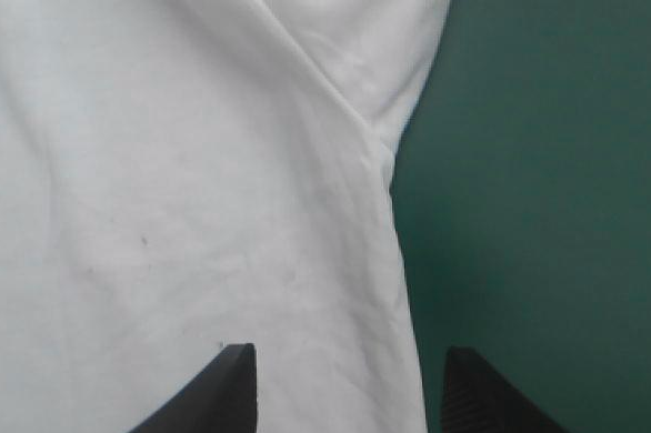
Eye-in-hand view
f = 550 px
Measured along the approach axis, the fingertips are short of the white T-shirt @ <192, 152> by 12.6 centimeters.
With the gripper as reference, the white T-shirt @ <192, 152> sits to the left.
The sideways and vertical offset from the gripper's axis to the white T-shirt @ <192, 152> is 6.5 centimeters left and 2.6 centimeters up.
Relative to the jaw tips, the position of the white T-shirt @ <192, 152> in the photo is higher.
